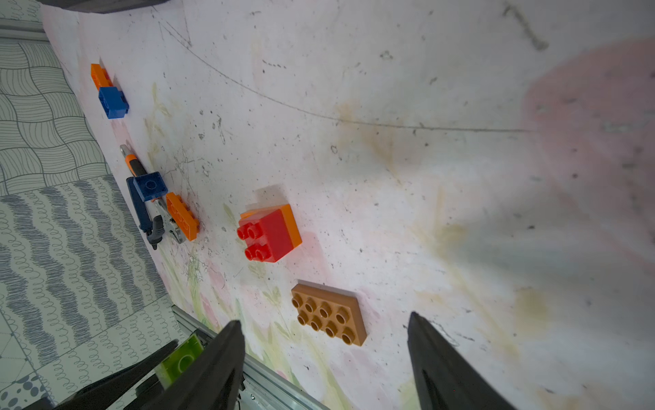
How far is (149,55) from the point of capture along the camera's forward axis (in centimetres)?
24.6

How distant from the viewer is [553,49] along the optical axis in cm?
7.1

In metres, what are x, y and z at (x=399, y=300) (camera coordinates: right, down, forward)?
(0.046, 0.057, 0.142)

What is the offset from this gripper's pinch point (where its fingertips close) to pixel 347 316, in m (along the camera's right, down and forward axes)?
(0.016, 0.026, 0.067)

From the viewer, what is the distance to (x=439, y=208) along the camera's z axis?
0.109 meters

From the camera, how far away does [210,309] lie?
0.419m

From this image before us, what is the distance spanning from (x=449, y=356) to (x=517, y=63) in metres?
0.092

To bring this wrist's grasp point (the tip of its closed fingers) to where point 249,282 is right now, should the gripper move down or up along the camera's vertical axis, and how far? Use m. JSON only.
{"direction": "down", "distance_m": 0.040}

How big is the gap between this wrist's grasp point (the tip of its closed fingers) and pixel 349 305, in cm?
7.0

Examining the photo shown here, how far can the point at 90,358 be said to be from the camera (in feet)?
1.817

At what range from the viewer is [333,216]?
0.504 feet

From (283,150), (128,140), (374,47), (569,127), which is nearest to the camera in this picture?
(569,127)

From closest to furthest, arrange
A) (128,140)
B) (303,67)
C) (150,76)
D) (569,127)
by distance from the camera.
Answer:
1. (569,127)
2. (303,67)
3. (150,76)
4. (128,140)

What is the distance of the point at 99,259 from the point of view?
584 millimetres

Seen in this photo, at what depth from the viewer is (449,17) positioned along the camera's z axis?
84mm

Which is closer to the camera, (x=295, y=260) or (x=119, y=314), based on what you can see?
(x=295, y=260)

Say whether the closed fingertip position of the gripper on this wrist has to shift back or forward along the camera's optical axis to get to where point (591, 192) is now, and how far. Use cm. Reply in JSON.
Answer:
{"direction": "back", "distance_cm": 1.9}

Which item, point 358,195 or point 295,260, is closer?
point 358,195

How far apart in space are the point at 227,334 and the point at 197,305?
18.77 inches

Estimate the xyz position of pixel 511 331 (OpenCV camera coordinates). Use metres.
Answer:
(0.087, 0.057, 0.106)

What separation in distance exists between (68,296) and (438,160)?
814 millimetres

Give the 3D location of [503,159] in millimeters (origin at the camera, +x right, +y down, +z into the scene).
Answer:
(69, -15, 88)

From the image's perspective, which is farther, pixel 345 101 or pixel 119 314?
pixel 119 314

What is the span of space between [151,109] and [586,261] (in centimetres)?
39.8

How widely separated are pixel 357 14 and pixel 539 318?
5.79 inches

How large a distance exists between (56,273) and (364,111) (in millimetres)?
781

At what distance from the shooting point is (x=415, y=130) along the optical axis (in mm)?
104
